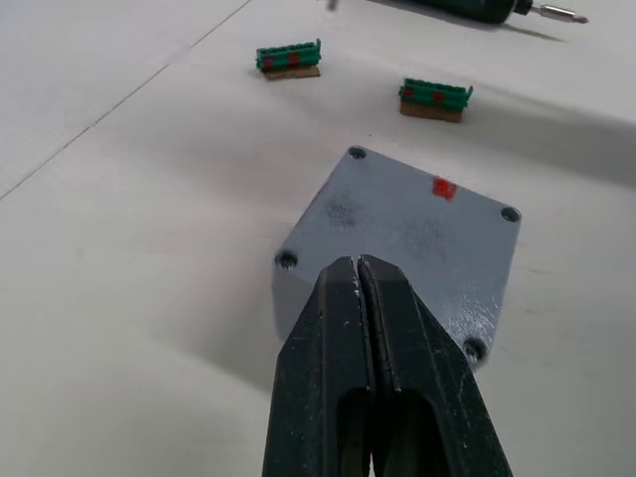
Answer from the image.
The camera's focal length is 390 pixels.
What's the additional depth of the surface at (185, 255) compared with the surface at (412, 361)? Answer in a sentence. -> Compared with the surface at (412, 361), the surface at (185, 255) is farther from the lens by 131 millimetres.
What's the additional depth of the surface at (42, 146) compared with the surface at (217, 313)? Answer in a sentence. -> Compared with the surface at (217, 313), the surface at (42, 146) is farther from the lens by 60 millimetres.
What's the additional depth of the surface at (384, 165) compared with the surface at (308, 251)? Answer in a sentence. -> Compared with the surface at (308, 251), the surface at (384, 165) is farther from the lens by 34 millimetres.
